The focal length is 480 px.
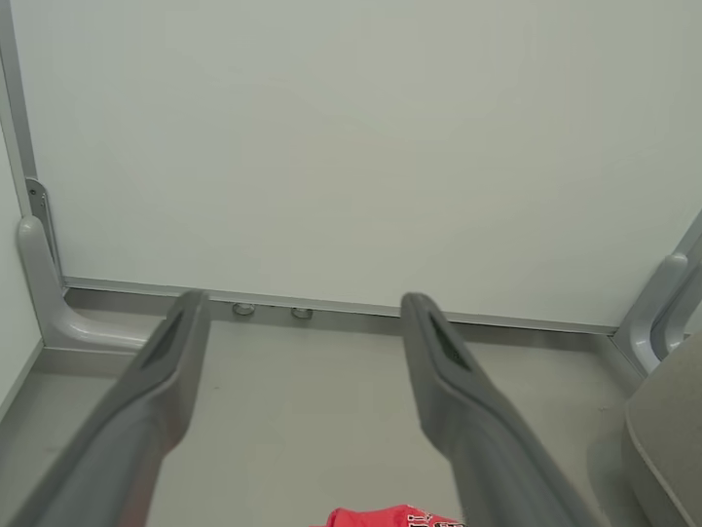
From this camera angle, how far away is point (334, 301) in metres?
0.764

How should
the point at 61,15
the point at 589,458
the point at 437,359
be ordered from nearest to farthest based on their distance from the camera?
the point at 437,359, the point at 61,15, the point at 589,458

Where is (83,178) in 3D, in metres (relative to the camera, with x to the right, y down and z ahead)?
(-0.353, -0.114, 0.590)

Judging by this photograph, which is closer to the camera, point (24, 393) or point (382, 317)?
point (24, 393)

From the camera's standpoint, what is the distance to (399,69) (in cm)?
58.0

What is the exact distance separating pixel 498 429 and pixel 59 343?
633 mm

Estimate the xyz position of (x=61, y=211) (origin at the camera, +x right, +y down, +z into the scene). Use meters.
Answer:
(-0.398, -0.073, 0.609)

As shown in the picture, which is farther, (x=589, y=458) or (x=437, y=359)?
(x=589, y=458)

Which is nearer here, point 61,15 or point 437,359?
point 437,359

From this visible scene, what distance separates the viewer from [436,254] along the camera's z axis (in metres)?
0.739

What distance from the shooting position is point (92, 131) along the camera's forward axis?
0.559 m

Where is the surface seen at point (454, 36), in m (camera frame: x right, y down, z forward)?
(0.117, -0.261, 0.569)

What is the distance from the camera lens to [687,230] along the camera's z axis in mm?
779

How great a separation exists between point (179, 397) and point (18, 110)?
0.612 metres

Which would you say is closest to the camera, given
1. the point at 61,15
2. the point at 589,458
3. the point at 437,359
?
the point at 437,359

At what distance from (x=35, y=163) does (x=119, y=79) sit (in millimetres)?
165

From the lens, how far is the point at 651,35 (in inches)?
23.81

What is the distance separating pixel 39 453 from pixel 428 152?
24.56 inches

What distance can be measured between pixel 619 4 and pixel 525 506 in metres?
0.673

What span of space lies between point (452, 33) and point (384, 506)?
56.6cm

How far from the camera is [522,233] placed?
738 mm

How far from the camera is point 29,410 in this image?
564 mm

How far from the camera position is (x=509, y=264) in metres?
0.766
